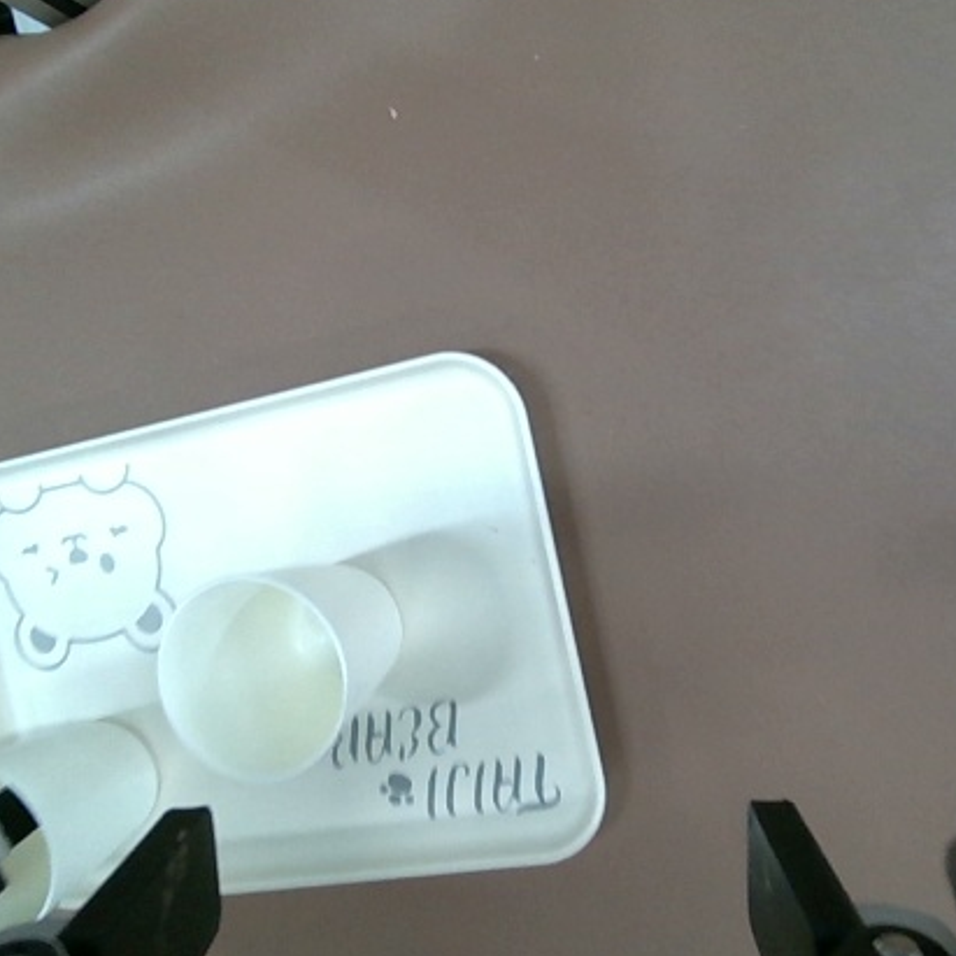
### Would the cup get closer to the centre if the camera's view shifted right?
no

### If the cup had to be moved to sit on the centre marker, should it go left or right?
right

